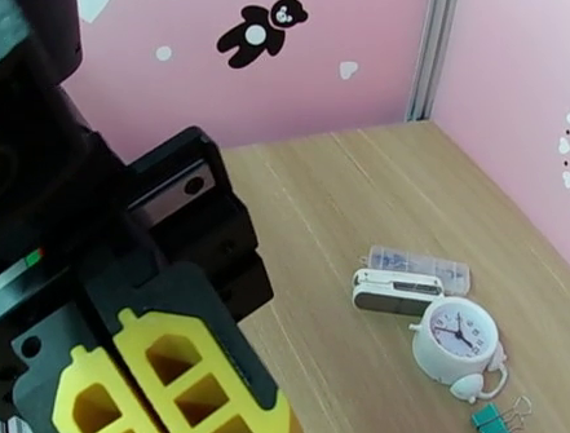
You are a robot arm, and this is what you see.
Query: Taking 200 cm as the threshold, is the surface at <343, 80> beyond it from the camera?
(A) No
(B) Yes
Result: A
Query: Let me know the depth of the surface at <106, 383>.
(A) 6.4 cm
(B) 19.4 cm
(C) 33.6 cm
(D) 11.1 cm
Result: D
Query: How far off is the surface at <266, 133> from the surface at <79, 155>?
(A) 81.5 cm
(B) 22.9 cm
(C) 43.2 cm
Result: A
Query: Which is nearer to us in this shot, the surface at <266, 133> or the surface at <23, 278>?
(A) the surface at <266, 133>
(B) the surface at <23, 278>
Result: B
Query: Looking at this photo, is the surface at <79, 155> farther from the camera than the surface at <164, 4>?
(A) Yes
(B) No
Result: B
